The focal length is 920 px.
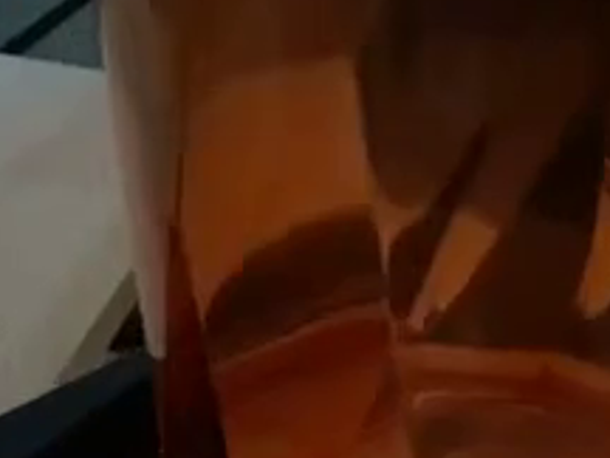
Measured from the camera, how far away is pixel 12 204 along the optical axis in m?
0.219

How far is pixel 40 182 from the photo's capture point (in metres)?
0.228

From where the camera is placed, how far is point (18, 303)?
0.191 metres

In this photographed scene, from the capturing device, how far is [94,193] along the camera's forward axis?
227mm

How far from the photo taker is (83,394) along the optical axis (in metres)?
0.094
